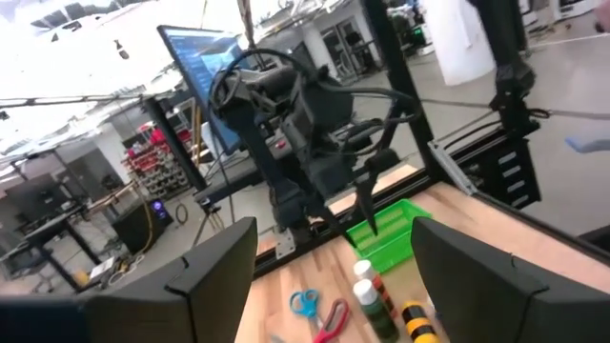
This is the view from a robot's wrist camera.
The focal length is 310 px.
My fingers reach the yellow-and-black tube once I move 13.5 centimeters to the right, 26.9 centimeters down and 21.7 centimeters forward.
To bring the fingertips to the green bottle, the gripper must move 8.1 centimeters to the right, 26.0 centimeters down and 23.1 centimeters forward.
